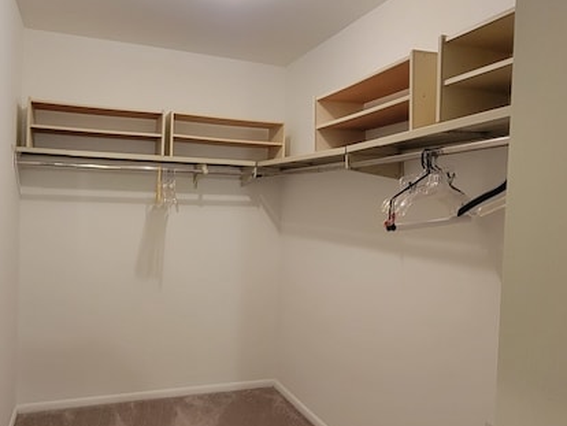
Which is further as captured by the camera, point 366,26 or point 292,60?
point 292,60

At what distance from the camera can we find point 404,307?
2.42 meters

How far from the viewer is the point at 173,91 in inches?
137

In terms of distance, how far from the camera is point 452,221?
209 centimetres

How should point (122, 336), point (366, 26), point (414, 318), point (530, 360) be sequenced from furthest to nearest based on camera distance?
1. point (122, 336)
2. point (366, 26)
3. point (414, 318)
4. point (530, 360)

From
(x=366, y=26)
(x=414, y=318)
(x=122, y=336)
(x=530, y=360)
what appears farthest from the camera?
(x=122, y=336)

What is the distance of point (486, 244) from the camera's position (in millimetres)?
1958

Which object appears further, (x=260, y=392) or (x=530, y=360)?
(x=260, y=392)

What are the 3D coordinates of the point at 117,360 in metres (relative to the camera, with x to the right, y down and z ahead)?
(-1.19, 1.06, 3.33)

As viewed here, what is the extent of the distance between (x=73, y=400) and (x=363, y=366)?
6.62ft

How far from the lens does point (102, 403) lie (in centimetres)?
328

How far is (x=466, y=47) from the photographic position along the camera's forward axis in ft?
6.13

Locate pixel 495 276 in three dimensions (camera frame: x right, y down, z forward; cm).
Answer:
(82, 25, 192)

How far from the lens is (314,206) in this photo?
3296 millimetres

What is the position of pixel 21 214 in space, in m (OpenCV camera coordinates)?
(-1.73, 0.01, 3.06)

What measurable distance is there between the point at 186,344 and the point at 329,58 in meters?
2.27

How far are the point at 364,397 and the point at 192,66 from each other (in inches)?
100

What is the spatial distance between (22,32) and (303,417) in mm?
3150

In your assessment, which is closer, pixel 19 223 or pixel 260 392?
pixel 19 223

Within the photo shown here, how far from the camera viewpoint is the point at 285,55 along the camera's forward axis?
3579 mm

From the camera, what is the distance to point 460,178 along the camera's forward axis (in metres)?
2.13

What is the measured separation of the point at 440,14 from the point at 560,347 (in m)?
2.02

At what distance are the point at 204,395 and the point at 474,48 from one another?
9.52 ft
